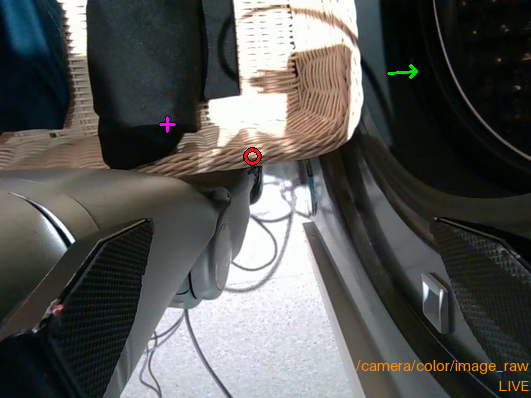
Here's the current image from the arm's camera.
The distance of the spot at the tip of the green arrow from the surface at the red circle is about 0.13m.
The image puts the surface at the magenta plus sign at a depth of 0.25m.
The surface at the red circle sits 0.23m from the camera.
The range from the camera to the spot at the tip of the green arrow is 0.23m.
